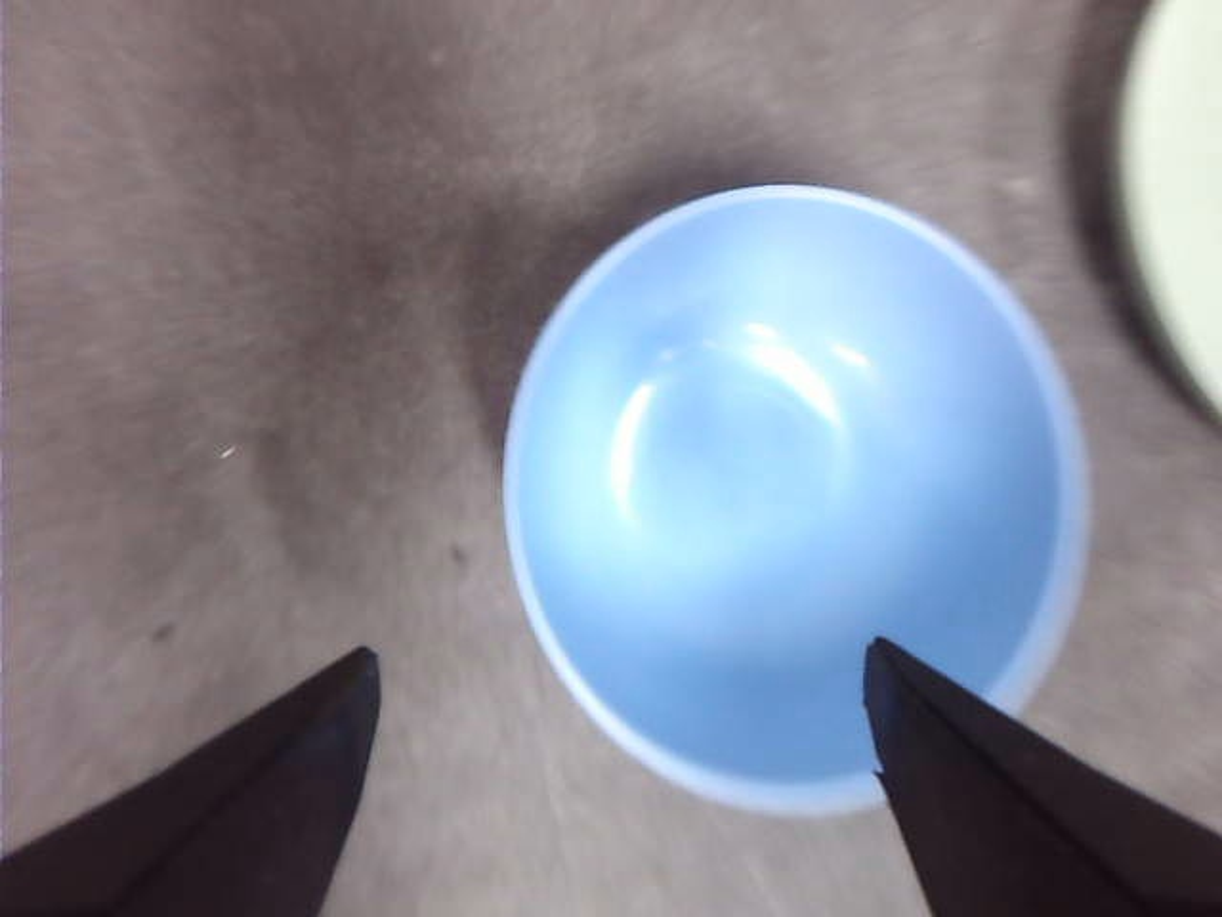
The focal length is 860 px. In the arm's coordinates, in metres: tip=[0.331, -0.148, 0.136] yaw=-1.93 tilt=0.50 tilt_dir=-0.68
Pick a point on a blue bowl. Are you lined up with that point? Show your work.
Blue bowl: at (793, 488)
Where the gripper would land: (576, 630)
Error right in the picture: about 0.066 m
Error up in the picture: about 0.035 m
Picture right, in the arm's axes = (cos(yaw), sin(yaw)) = (cos(-1.93), sin(-1.93)) = (-0.352, -0.936)
Picture up, in the arm's axes = (-sin(yaw), cos(yaw)) = (0.936, -0.352)
Move = error right * picture right + error up * picture up = 0.066 * (-0.352, -0.936) + 0.035 * (0.936, -0.352) = (0.010, -0.074) m
Goal = tip + move = (0.331, -0.148) + (0.010, -0.074) = (0.341, -0.222) m
Length of the move = sqrt(0.010^2 + (-0.074)^2) = 0.075 m
Lined up (within 0.02 m)? 0.075 >= 0.02, so no
